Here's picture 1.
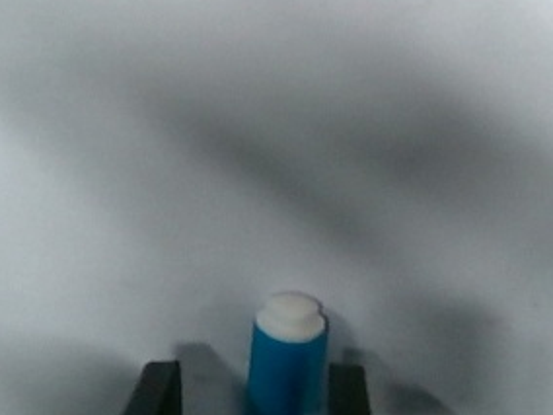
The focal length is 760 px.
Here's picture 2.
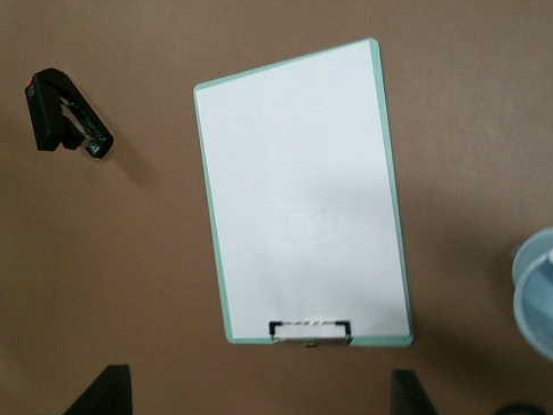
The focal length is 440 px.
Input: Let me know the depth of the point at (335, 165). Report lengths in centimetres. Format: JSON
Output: {"answer_cm": 45.8}
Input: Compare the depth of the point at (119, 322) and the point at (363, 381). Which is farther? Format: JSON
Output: {"answer": "point at (119, 322)"}
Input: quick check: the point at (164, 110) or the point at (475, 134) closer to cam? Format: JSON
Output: {"answer": "point at (475, 134)"}
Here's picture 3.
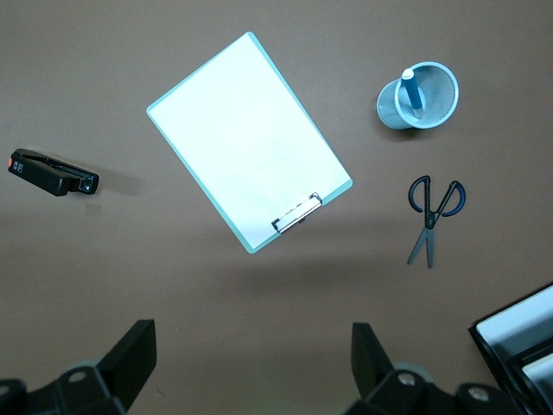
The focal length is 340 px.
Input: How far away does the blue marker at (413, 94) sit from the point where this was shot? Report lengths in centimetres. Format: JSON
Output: {"answer_cm": 48.6}
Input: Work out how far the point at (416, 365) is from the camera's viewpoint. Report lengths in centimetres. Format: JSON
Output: {"answer_cm": 61.9}
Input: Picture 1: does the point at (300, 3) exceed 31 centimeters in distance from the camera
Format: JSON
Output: {"answer": false}
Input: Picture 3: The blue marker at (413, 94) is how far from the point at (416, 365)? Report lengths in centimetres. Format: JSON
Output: {"answer_cm": 48.1}
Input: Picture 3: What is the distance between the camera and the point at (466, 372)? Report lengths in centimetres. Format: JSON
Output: {"answer_cm": 61.9}
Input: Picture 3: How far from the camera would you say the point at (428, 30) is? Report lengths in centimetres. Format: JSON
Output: {"answer_cm": 54.0}
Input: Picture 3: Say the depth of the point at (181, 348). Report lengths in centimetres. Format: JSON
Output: {"answer_cm": 62.5}
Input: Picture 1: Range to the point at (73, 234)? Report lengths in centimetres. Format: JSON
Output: {"answer_cm": 17.5}
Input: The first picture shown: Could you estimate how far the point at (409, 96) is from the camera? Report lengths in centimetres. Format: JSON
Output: {"answer_cm": 15.8}
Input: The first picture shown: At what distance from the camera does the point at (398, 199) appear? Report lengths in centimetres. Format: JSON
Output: {"answer_cm": 16.4}
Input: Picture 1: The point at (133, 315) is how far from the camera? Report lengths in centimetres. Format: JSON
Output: {"answer_cm": 17.8}
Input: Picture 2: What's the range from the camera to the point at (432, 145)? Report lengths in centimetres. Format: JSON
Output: {"answer_cm": 41.6}
